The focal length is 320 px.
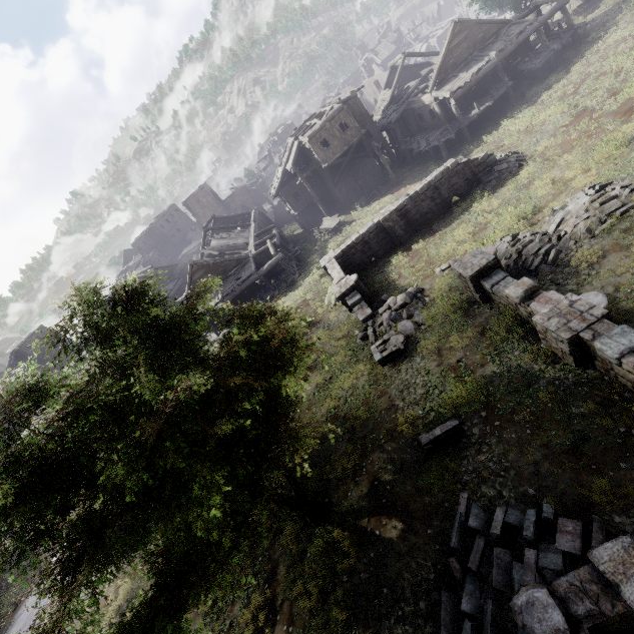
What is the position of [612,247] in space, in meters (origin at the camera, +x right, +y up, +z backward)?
(10.50, 2.45, -11.34)

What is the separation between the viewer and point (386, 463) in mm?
10582

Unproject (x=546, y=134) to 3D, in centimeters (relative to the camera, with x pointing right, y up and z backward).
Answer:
(1468, 1166, -2048)

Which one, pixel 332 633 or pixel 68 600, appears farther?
pixel 332 633

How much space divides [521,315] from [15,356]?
9118cm

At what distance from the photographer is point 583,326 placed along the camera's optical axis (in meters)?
8.70

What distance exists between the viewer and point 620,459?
739 centimetres

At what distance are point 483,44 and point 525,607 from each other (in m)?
37.9

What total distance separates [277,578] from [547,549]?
7.93 metres

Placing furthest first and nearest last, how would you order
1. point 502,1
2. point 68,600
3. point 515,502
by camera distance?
1. point 502,1
2. point 515,502
3. point 68,600

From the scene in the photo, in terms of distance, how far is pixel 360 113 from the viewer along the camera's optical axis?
3258cm

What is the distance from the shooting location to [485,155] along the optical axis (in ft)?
68.0

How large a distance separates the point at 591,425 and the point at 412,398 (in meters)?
5.22

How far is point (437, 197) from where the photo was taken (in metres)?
21.5

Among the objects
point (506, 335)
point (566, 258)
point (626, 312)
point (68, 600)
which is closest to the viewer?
point (68, 600)

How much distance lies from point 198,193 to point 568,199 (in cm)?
5594

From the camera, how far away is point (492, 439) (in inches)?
370

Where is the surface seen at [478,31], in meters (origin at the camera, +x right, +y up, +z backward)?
(13.72, 24.25, -27.28)

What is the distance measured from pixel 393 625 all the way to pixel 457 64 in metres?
37.3

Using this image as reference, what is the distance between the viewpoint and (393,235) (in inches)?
867

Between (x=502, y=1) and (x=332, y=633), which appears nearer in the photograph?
(x=332, y=633)

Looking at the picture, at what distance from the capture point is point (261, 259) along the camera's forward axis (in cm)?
3052
